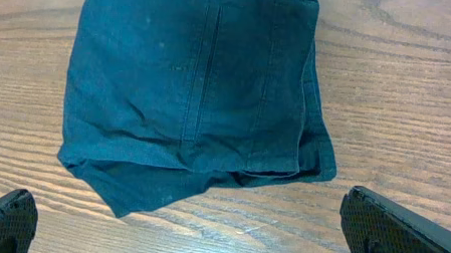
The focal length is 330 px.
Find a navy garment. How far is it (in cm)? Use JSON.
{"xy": [192, 101], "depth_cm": 31.6}
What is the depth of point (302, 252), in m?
0.288
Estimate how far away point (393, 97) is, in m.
0.312
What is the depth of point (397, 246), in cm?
7.1
